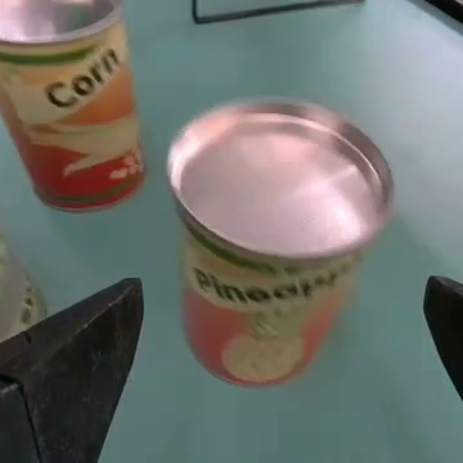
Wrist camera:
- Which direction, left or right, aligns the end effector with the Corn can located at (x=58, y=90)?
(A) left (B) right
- A
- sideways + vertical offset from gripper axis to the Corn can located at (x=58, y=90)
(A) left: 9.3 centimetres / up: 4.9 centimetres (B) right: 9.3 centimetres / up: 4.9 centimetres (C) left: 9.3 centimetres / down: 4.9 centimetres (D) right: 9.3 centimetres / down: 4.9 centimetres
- A
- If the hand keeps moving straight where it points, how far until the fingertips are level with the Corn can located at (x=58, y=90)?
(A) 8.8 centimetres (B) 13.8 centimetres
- A
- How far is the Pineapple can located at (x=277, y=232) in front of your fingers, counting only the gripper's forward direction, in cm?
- 1.0 centimetres
